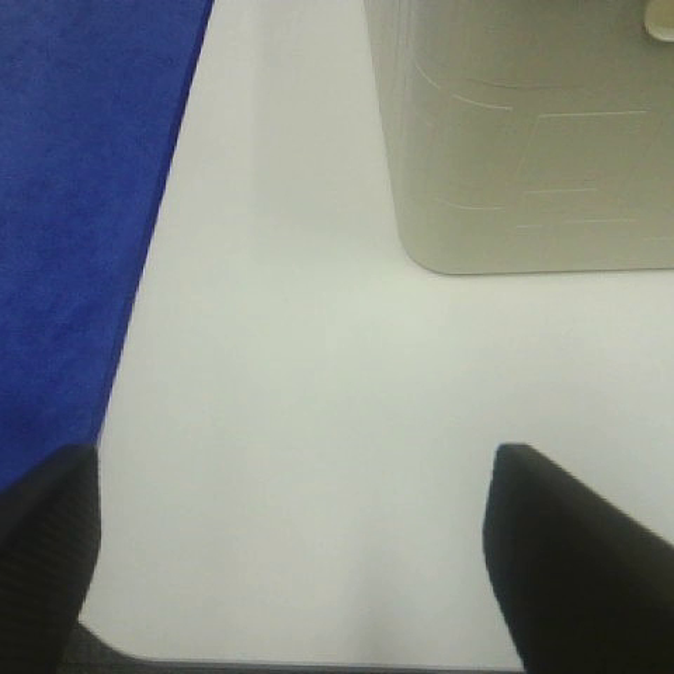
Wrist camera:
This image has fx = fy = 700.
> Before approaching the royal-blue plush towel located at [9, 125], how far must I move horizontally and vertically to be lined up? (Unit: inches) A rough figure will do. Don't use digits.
seven inches left, one inch up
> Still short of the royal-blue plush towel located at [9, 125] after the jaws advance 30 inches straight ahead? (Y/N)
N
